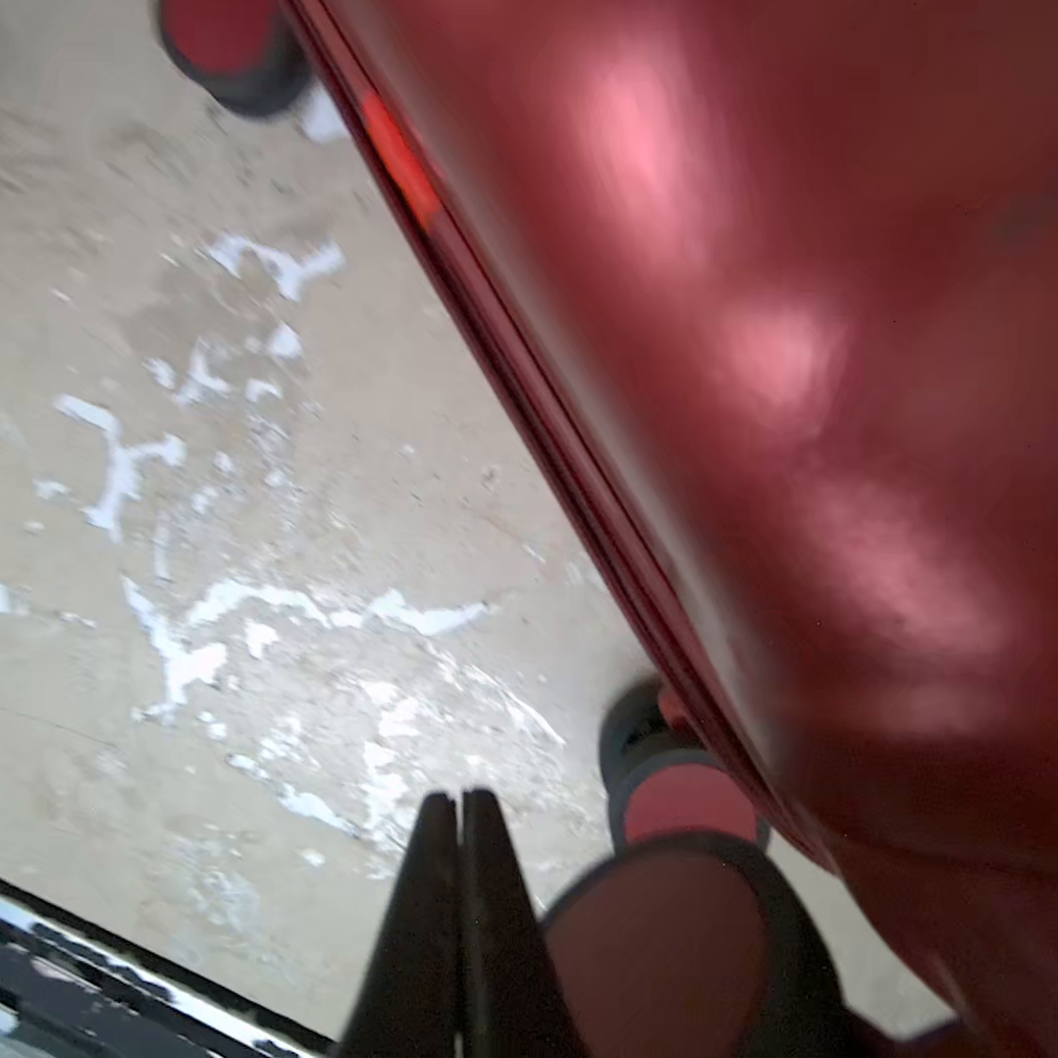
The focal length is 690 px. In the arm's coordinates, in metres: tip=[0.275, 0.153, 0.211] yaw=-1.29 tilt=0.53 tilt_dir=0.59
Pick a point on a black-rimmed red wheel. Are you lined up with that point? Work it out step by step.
Black-rimmed red wheel: pixel (227, 36)
Spot straight below the gripper: (536, 591)
Offset right in the image ≈ -0.119 m
Offset up in the image ≈ 0.207 m
Image right, in the arm's axes = (cos(yaw), sin(yaw)) = (cos(-1.29), sin(-1.29)) = (0.277, -0.961)
Image up, in the arm's axes = (-sin(yaw), cos(yaw)) = (0.961, 0.277)
Move = offset right * image right + offset up * image up = -0.119 * (0.277, -0.961) + 0.207 * (0.961, 0.277) = (0.166, 0.172) m
Target = tip + move = (0.275, 0.153) + (0.166, 0.172) = (0.441, 0.325) m
Length of the move = sqrt(0.166^2 + 0.172^2) = 0.239 m
Lined up (within 0.02 m)? 0.239 >= 0.02, so no
